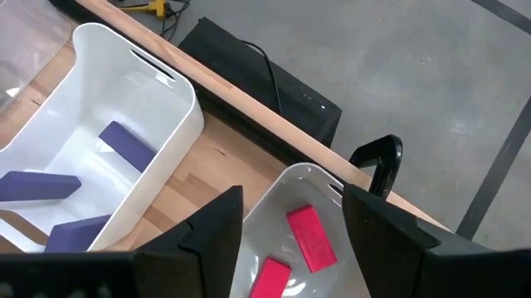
Q1. Turn the picture a full 360 degrees. Is the purple block at pixel (129, 147) now to the left or right of the red bar block at pixel (303, 218)?
A1. left

Q2. If a hand at the photo's centre retreats from the purple block at pixel (129, 147), does it go right or left?
A2. right

Q3. Measuring distance in pixels from the image's bottom edge, which of the purple block at pixel (129, 147) or the red bar block at pixel (303, 218) is farther?
A3. the purple block

